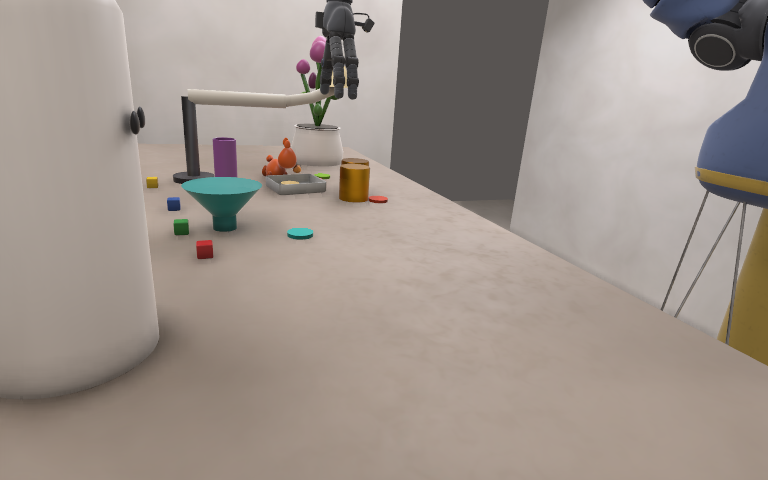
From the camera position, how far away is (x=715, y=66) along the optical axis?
38.66 inches

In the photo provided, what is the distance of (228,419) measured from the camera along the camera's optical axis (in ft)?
1.354

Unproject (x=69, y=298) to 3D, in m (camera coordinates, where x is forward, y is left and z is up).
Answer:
(0.404, 0.285, -0.053)

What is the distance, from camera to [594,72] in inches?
103.31

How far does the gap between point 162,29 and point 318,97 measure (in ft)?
3.350

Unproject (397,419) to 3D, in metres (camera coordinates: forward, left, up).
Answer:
(0.428, -0.013, -0.172)

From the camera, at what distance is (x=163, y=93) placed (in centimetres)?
193.9

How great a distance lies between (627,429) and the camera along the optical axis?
0.437 meters

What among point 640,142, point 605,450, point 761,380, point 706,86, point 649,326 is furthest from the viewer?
point 640,142

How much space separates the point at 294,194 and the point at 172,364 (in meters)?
0.768

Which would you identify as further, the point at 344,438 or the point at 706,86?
the point at 706,86

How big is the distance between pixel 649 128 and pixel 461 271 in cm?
208.3

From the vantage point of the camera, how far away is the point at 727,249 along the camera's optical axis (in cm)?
201.1

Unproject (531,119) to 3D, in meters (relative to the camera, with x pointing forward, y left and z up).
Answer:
(3.147, -1.042, 0.851)

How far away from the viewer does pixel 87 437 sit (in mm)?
382

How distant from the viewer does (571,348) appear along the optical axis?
57.0cm

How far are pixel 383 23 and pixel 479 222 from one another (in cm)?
151.6

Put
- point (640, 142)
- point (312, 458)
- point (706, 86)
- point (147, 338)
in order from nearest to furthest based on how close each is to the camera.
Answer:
point (312, 458) < point (147, 338) < point (706, 86) < point (640, 142)

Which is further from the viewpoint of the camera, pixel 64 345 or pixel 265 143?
pixel 265 143

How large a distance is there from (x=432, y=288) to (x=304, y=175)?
2.437 feet

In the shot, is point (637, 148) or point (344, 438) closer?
point (344, 438)

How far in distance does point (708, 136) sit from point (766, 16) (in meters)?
0.231

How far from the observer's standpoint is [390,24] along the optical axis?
2193mm
